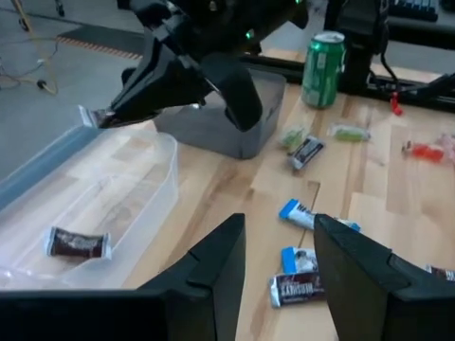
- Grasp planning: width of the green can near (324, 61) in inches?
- 2.4 inches
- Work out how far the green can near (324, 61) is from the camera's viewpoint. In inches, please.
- 20.0 inches
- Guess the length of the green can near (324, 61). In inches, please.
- 5.1 inches
